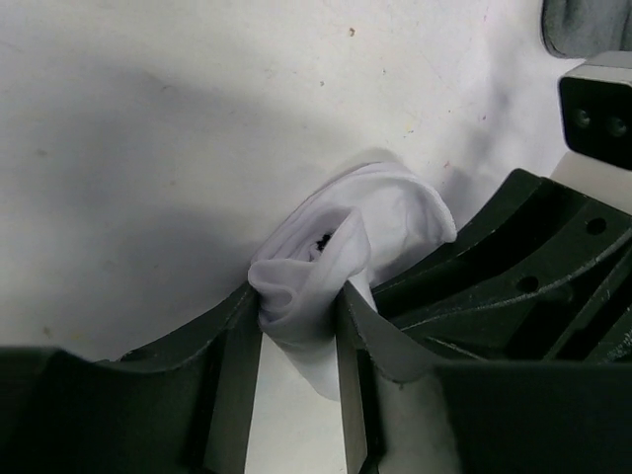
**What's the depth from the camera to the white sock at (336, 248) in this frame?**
around 143 mm

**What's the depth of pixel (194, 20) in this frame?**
around 107 mm

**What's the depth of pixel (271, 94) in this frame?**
around 131 mm

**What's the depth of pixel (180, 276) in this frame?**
around 132 mm

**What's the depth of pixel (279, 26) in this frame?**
around 125 mm

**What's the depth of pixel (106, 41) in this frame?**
around 96 mm

